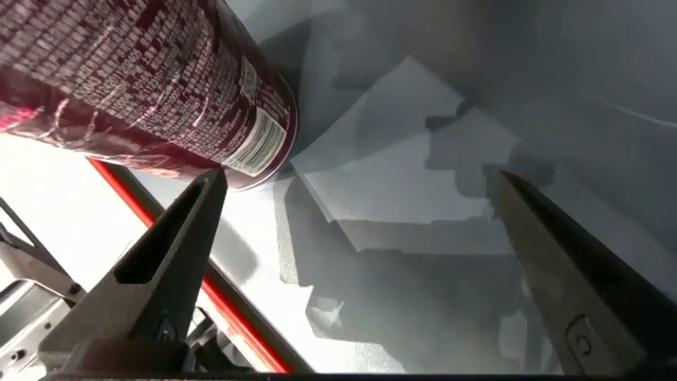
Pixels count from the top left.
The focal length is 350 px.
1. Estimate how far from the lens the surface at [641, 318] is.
0.067 m
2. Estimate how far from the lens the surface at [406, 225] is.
0.161 m
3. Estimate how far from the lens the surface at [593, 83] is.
0.163 m
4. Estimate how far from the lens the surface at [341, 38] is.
0.181 m
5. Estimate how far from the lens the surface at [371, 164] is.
0.169 m
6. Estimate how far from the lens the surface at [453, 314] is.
0.152 m
